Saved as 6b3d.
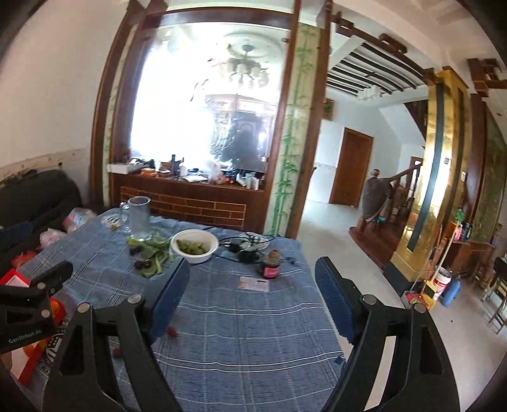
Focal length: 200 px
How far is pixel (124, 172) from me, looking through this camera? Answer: 115.1 cm
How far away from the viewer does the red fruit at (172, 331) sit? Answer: 31.0 cm
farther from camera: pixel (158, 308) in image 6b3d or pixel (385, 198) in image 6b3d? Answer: pixel (385, 198) in image 6b3d
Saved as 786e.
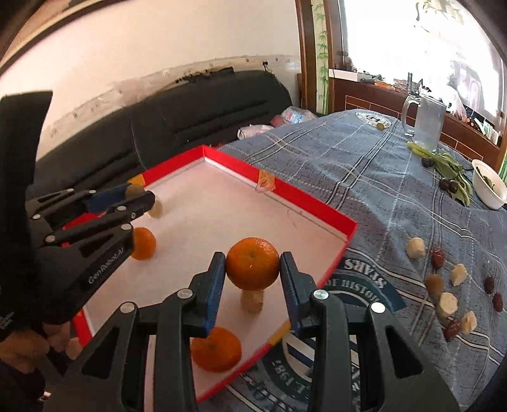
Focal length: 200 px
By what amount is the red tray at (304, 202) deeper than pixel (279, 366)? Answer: 10.2 cm
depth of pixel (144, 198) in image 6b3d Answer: 60.8 cm
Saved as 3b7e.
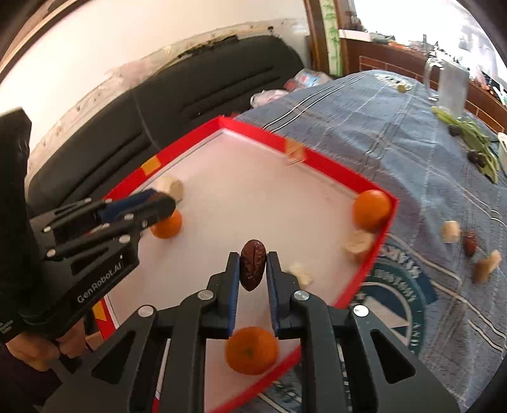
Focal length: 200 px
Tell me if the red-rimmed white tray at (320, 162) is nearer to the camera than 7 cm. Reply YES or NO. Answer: NO
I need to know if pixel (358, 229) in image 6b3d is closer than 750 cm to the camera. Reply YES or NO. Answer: YES
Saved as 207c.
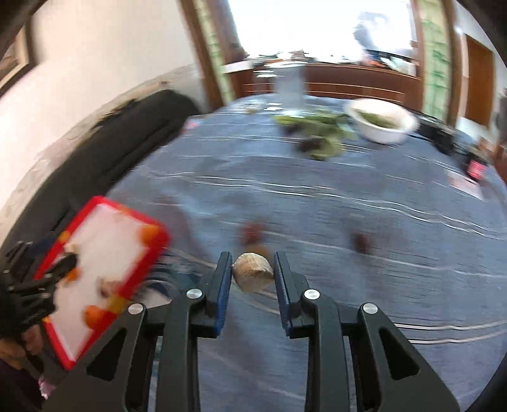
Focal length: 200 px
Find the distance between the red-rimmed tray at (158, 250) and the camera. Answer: 23.3 cm
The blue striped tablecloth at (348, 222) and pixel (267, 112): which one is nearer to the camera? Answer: the blue striped tablecloth at (348, 222)
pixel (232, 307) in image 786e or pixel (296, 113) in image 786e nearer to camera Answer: pixel (232, 307) in image 786e
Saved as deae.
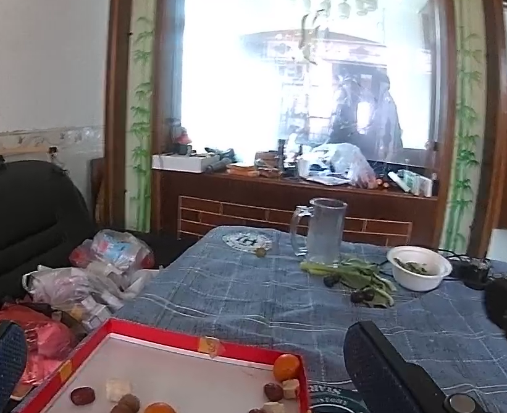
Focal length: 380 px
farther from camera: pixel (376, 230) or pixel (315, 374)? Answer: pixel (376, 230)
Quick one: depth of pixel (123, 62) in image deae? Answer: 161.5 cm
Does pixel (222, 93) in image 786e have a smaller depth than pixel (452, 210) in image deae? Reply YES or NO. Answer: YES
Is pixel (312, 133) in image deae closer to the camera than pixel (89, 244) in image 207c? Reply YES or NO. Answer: NO
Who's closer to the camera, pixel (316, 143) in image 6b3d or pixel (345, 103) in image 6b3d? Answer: pixel (316, 143) in image 6b3d
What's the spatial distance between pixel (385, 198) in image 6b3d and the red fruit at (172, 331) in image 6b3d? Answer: 330.0 cm
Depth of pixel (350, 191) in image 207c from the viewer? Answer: 24.1 cm
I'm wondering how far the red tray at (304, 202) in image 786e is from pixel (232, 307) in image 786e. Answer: 13.1 cm
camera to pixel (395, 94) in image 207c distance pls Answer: 66.0 cm
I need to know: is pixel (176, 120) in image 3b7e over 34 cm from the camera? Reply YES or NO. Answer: YES
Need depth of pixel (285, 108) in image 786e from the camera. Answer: 116.9 cm
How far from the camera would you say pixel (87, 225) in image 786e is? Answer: 9.1 cm
